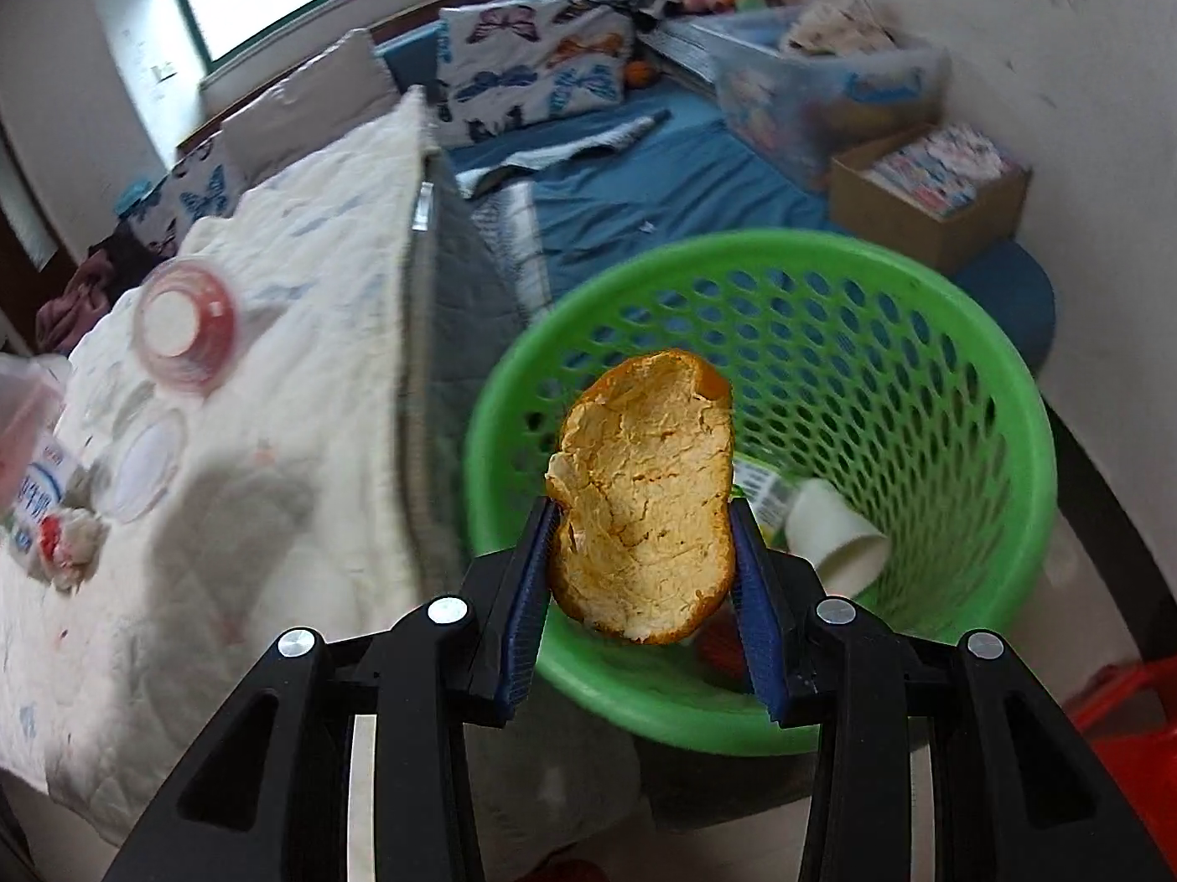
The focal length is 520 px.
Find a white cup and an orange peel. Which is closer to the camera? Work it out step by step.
White cup: pixel (832, 532), depth ~ 34.3 cm
Orange peel: pixel (645, 502), depth ~ 11.3 cm
Depths: 11.3 < 34.3
Answer: orange peel
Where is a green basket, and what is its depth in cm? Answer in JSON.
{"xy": [954, 334], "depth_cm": 23.9}
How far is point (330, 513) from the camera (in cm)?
18.0
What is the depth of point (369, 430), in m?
0.206
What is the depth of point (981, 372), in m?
0.223
